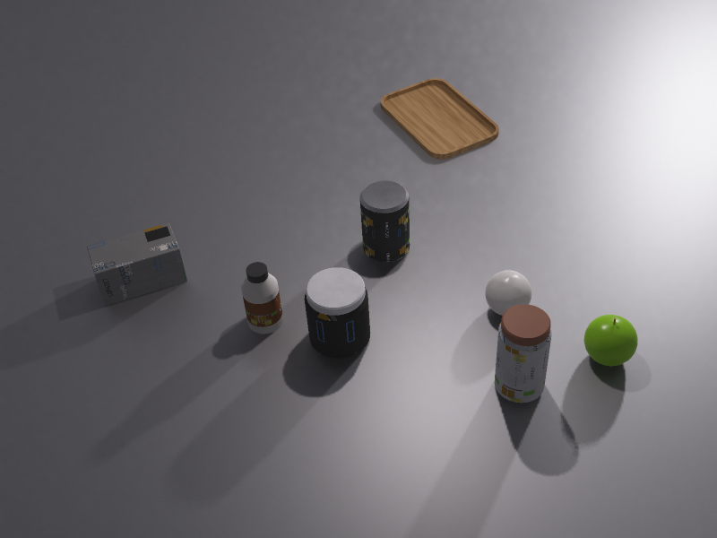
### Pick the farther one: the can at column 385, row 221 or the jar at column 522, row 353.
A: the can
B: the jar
A

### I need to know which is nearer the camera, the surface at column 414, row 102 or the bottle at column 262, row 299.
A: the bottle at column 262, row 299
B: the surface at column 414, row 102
A

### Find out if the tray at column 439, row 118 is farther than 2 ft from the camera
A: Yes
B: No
A

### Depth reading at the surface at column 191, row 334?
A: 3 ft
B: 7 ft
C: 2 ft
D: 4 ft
D

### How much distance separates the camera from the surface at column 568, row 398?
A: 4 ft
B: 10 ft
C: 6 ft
A

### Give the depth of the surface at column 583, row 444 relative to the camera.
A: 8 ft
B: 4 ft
B

